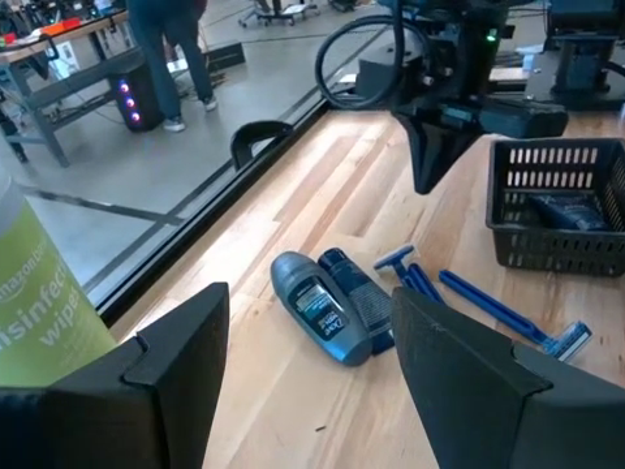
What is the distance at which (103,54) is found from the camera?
3.438m

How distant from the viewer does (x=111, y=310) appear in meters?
0.389

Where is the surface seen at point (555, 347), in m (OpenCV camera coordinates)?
(0.160, 0.075, 0.292)

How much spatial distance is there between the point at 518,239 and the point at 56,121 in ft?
12.426

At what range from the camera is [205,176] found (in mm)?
2462

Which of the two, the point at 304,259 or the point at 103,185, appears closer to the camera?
the point at 304,259

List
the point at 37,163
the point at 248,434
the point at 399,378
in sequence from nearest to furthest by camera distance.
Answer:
the point at 248,434 < the point at 399,378 < the point at 37,163

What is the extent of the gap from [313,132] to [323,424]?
0.493m

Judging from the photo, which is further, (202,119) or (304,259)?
(202,119)

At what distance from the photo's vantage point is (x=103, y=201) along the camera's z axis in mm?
2432

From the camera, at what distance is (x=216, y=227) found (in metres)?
0.499

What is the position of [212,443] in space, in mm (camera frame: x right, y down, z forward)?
(-68, 143, 281)

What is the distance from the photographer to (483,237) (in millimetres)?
415

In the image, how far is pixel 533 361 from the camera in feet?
0.229

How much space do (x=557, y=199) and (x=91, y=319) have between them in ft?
1.381

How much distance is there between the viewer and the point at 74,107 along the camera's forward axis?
347.9cm

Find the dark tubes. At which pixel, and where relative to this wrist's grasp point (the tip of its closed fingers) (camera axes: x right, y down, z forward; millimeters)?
[331, 302], offset (14, 33, 217)

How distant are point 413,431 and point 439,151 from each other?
22.3 centimetres
